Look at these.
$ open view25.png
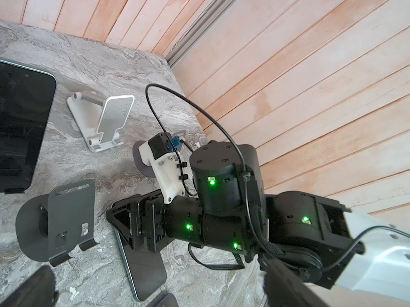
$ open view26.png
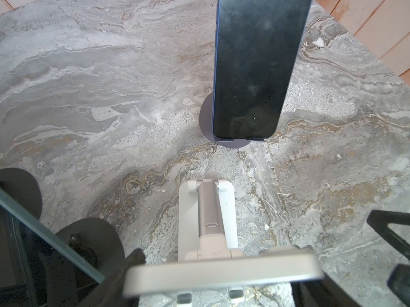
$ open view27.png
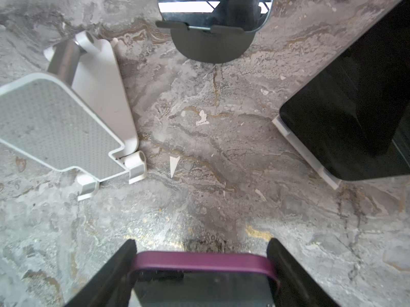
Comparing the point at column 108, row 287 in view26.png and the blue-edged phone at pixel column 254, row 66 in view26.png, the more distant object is the blue-edged phone at pixel column 254, row 66 in view26.png.
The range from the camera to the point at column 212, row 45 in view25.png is 73.4 centimetres.
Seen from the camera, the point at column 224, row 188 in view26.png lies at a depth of 19.6 centimetres.
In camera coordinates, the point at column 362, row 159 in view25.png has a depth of 64.4 centimetres.
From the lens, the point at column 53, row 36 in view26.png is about 26.8 centimetres away.
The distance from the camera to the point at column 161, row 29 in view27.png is 16.7 centimetres.
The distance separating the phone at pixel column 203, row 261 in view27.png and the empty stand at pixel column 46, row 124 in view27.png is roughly 12.3 centimetres.
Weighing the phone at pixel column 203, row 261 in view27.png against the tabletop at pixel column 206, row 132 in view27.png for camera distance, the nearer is the phone.
